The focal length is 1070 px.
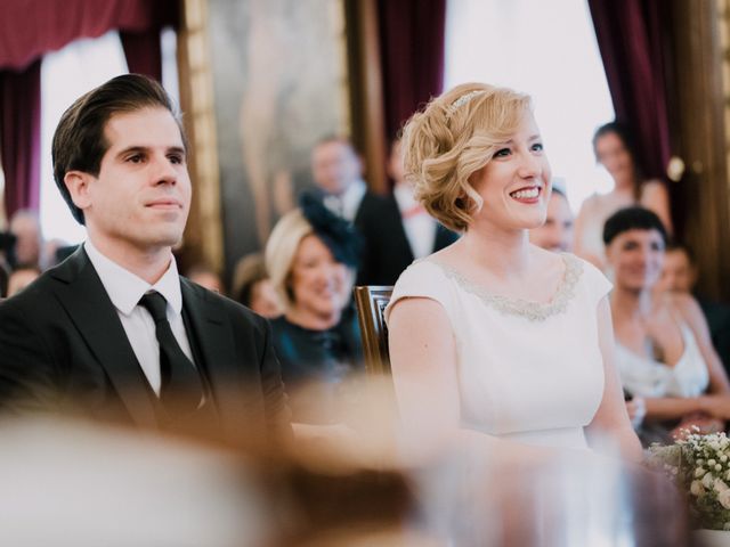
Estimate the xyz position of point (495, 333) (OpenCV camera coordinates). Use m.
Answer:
(0.26, 0.12, 2.12)

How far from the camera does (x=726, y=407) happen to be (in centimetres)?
414

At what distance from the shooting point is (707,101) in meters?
6.24

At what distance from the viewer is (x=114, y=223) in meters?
1.27

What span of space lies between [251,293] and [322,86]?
316 centimetres

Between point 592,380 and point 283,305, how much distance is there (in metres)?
1.92

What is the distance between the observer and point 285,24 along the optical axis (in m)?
7.59

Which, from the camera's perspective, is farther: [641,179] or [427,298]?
[641,179]

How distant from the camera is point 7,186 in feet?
32.4

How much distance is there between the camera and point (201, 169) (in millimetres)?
8086

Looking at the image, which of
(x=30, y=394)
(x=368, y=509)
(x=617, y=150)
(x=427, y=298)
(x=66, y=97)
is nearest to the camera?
(x=368, y=509)

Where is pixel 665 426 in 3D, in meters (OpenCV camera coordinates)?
(1.11, 0.57, 3.97)

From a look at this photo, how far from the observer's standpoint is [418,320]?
6.75 feet

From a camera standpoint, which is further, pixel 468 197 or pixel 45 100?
pixel 45 100

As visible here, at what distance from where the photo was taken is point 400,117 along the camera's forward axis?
723 cm

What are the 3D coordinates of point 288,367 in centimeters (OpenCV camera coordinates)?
(-26, 31, 358)

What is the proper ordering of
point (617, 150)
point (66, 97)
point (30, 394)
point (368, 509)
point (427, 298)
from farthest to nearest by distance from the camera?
point (66, 97) > point (617, 150) > point (427, 298) > point (30, 394) > point (368, 509)

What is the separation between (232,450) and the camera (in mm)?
300

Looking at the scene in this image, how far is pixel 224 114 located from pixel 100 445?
306 inches

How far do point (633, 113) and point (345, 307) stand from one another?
3.18 meters

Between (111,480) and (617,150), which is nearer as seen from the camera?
(111,480)

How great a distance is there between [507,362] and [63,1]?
288 inches

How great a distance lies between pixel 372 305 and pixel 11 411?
1.19m
